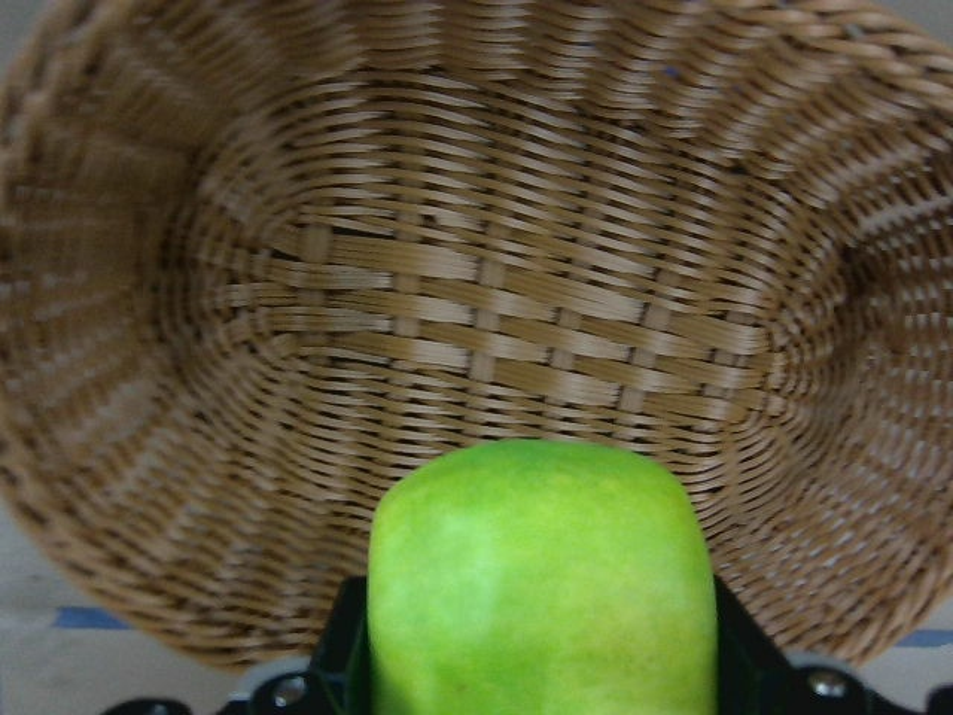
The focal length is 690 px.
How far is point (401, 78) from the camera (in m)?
0.230
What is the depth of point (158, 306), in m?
0.240
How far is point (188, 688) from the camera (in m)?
0.291
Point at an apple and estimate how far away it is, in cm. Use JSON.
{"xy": [541, 581], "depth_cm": 13.1}
